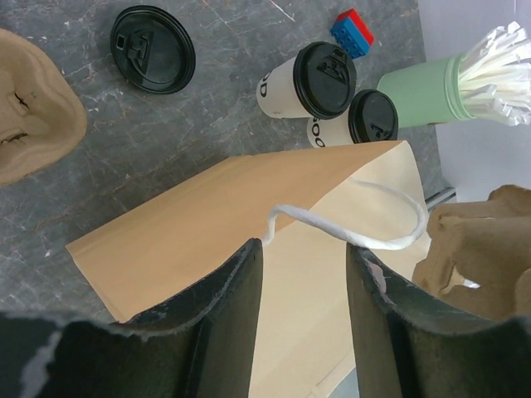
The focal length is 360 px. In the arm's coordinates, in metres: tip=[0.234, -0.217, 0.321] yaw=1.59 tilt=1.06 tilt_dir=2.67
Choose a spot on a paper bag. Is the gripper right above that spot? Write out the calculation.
Paper bag: pixel (166, 244)
Where the gripper would land: (142, 219)
Offset right in the picture ≈ -0.007 m, ignoring height (the point only appears right of the landing spot because of the viewpoint)
Offset up in the picture ≈ -0.014 m
Picture right, in the arm's axes = (cos(yaw), sin(yaw)) = (cos(1.59), sin(1.59)) = (-0.019, 1.000)
Picture up, in the arm's axes = (-sin(yaw), cos(yaw)) = (-1.000, -0.019)
Move = offset right × picture right + offset up × picture up = -0.007 × (-0.019, 1.000) + (-0.014) × (-1.000, -0.019) = (0.014, -0.007) m
New position = tip + move = (0.234, -0.217) + (0.014, -0.007) = (0.248, -0.224) m
Distance to move = √(0.014² + (-0.007)²) = 0.016 m
Lined up (within 0.02 m)? 0.016 < 0.02, so yes
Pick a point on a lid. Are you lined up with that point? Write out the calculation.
Lid: pixel (151, 43)
Where the gripper would land: (142, 219)
Offset right in the picture ≈ 0.028 m
Offset up in the picture ≈ 0.190 m
Picture right, in the arm's axes = (cos(yaw), sin(yaw)) = (cos(1.59), sin(1.59)) = (-0.019, 1.000)
Picture up, in the arm's axes = (-sin(yaw), cos(yaw)) = (-1.000, -0.019)
Move = offset right × picture right + offset up × picture up = 0.028 × (-0.019, 1.000) + 0.190 × (-1.000, -0.019) = (-0.191, 0.024) m
New position = tip + move = (0.234, -0.217) + (-0.191, 0.024) = (0.043, -0.193) m
Distance to move = √((-0.191)² + 0.024²) = 0.193 m
Lined up (within 0.02 m)? 0.193 ≥ 0.02, so no
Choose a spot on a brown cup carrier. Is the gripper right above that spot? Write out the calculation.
Brown cup carrier: pixel (17, 109)
Where the gripper would land: (142, 219)
Offset right in the picture ≈ -0.089 m
Offset up in the picture ≈ 0.096 m
Picture right, in the arm's axes = (cos(yaw), sin(yaw)) = (cos(1.59), sin(1.59)) = (-0.019, 1.000)
Picture up, in the arm's axes = (-sin(yaw), cos(yaw)) = (-1.000, -0.019)
Move = offset right × picture right + offset up × picture up = -0.089 × (-0.019, 1.000) + 0.096 × (-1.000, -0.019) = (-0.094, -0.091) m
New position = tip + move = (0.234, -0.217) + (-0.094, -0.091) = (0.140, -0.308) m
Distance to move = √((-0.094)² + (-0.091)²) = 0.131 m
Lined up (within 0.02 m)? 0.131 ≥ 0.02, so no
